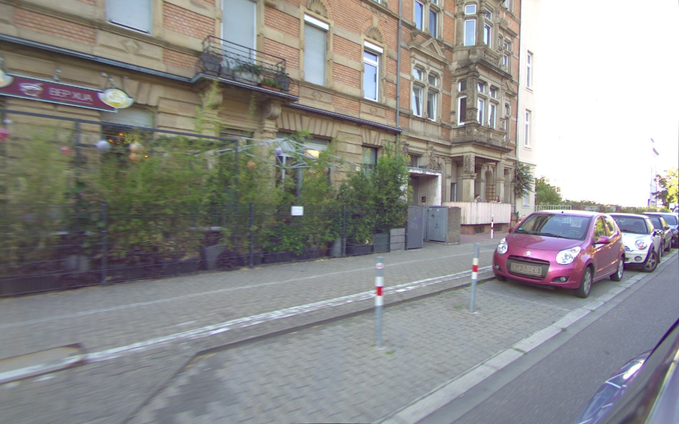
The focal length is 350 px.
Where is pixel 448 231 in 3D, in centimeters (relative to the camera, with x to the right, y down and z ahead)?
(387, 79, 1196)

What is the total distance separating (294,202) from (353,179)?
1.68m

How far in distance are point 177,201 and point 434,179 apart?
1252 cm

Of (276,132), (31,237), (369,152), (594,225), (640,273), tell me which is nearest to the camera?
(31,237)

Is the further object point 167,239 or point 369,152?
point 369,152

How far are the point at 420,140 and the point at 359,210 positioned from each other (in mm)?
7793

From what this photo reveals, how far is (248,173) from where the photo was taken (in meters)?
7.23

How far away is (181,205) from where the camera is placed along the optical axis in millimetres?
6383

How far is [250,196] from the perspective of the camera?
726 centimetres

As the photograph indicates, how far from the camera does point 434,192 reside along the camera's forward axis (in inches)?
641

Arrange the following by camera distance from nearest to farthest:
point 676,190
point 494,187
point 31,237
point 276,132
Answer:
point 31,237, point 276,132, point 494,187, point 676,190

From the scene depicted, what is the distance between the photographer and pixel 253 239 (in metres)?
7.16

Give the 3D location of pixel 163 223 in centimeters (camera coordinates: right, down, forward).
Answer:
(-296, 26, 605)

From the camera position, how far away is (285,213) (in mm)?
8385

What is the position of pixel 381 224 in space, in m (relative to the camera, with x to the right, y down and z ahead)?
(1.32, 0.46, 9.94)

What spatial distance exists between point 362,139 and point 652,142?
82.4 metres

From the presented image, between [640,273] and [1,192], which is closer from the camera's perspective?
[1,192]

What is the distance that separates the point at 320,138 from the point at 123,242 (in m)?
8.02

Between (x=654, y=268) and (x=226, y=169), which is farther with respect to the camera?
(x=654, y=268)

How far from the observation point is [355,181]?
9.42 m

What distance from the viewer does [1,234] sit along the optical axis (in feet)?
16.0

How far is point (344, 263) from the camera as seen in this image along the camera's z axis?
788 cm

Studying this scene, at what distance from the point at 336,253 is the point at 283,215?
1636 millimetres
